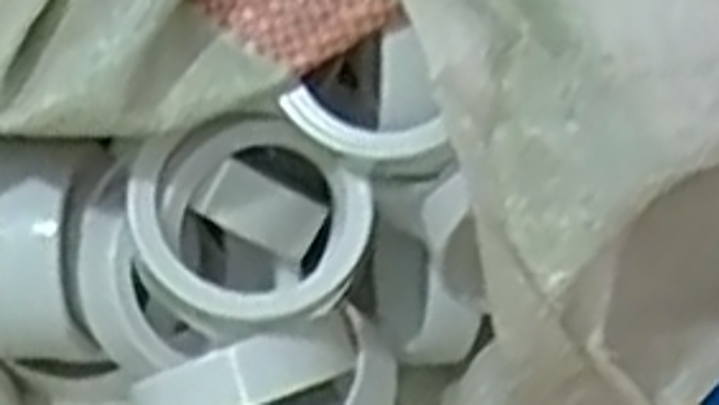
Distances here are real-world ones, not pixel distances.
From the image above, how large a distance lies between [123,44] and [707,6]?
4.63 inches

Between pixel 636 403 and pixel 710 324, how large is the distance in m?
0.043

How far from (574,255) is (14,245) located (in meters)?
0.139

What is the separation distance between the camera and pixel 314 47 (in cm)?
33.4

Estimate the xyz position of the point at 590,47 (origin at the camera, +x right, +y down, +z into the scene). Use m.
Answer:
(0.044, -0.030, 0.293)

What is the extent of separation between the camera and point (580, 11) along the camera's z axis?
0.965 ft

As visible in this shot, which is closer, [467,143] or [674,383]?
[467,143]

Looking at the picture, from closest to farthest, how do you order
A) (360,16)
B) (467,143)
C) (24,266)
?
(467,143) → (360,16) → (24,266)

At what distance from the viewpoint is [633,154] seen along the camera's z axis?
0.299 metres

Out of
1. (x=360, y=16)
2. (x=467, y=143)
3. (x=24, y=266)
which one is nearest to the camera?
(x=467, y=143)

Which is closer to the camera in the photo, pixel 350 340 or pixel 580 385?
pixel 580 385

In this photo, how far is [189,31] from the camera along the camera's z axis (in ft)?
1.093

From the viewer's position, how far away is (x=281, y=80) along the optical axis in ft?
1.092

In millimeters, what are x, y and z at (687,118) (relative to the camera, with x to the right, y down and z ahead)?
(65, -17, 304)

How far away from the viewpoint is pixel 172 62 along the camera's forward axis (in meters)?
0.328

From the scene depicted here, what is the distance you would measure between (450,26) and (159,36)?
2.55 inches

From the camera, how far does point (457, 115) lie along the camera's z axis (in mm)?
296

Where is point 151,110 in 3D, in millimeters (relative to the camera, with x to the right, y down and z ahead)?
(-43, -19, 326)

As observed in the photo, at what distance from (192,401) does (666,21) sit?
0.139 m

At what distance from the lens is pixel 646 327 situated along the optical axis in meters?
0.352

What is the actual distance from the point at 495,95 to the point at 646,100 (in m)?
0.029

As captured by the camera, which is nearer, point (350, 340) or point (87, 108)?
point (87, 108)

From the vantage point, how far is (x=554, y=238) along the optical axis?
297 millimetres
